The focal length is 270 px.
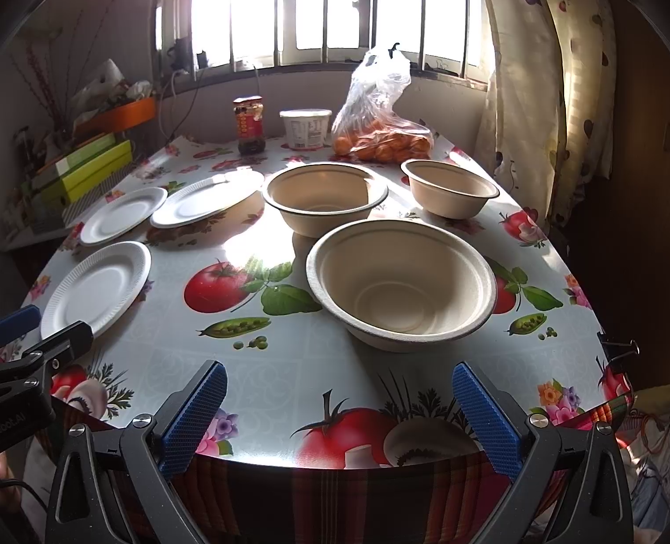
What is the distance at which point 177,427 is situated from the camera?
0.205ft

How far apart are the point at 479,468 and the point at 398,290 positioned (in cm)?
15.1

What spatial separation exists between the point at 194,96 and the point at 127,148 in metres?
0.26

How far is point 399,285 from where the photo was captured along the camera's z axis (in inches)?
8.90

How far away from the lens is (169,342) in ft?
0.59

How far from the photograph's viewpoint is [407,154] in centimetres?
46.5

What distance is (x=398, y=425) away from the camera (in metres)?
0.14

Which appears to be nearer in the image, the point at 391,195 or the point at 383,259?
the point at 383,259

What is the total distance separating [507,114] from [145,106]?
3.255ft

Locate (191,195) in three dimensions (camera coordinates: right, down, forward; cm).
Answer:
(-23.1, -12.7, 38.3)

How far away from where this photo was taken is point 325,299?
0.501 feet

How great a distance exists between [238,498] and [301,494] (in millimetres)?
35

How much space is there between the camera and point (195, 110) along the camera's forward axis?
66.3 cm

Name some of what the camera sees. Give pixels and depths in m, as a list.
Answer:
- mid bowl [325, 199]: 0.328 m

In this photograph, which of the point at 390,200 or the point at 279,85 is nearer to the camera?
the point at 390,200

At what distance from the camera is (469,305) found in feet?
0.56

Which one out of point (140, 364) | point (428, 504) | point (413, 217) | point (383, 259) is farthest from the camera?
point (413, 217)

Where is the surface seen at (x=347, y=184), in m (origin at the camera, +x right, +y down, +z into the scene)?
(0.015, -0.107, 0.319)
